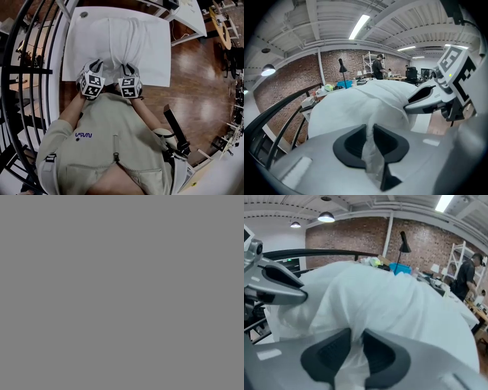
<question>Which object, the spot at [308, 286] or the spot at [369, 221], has more distance to the camera?</question>
<answer>The spot at [369, 221] lies farther out.</answer>
<question>Find the depth of the spot at [332, 223]. [meters]</question>
<answer>The camera is 3.02 meters from the spot at [332, 223].</answer>
<question>Tell me the distance between the camera and the spot at [347, 216]. [meters]</question>
<answer>The camera is 2.59 meters from the spot at [347, 216].</answer>
<question>Tell me which of the spot at [294, 266] and the spot at [412, 256] sits nearer to the lens.</question>
<answer>The spot at [412, 256] is the nearer one.</answer>
